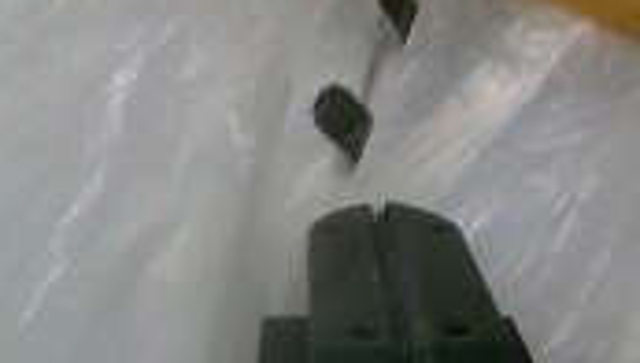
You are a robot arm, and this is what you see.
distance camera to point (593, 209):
10.9 centimeters
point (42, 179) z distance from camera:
11.3 centimeters
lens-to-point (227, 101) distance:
11.8 centimeters
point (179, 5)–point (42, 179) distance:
3.5 centimeters
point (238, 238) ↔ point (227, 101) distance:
2.1 centimeters
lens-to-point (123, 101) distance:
11.9 centimeters
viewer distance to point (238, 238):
11.0 centimeters
